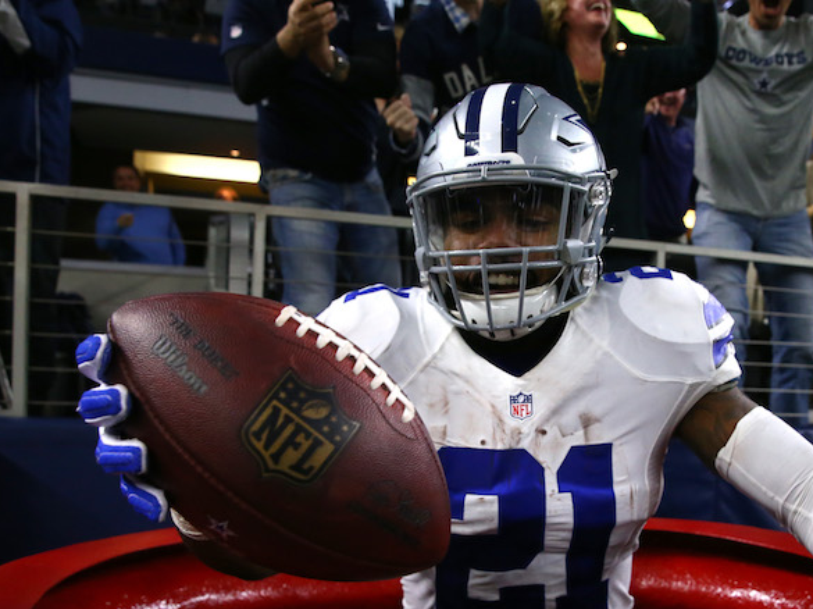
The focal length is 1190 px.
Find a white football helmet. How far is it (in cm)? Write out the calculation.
Position in the image: (510, 209)
Endpoints: (499, 337), (521, 84)
Size in the image = sqrt((521 - 499)**2 + (337 - 84)**2) = 254 px
Actual size ~ 27.2 cm
Depth = focal length * actual size / size in the image = 1190 * 27.2 / 254 = 127.4 cm
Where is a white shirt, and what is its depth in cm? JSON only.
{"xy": [541, 490], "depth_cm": 120.7}
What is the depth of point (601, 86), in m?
2.320
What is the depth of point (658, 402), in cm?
125.4
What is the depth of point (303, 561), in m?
0.968
